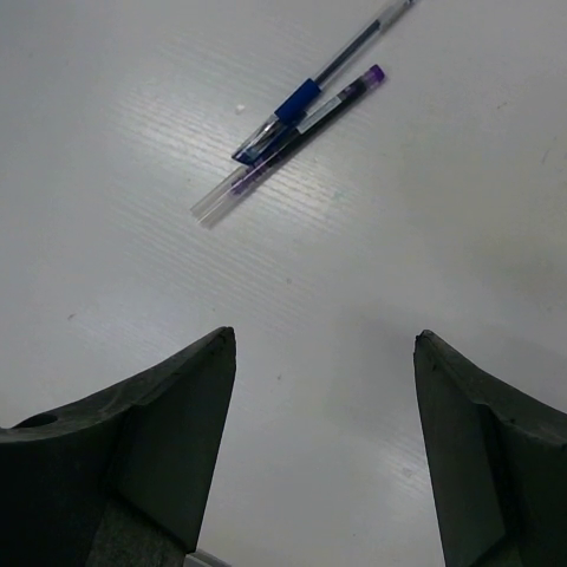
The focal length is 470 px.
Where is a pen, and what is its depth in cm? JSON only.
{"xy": [240, 183], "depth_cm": 27.8}
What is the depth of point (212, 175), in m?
0.286
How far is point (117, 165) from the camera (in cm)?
29.3
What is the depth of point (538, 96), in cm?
26.0
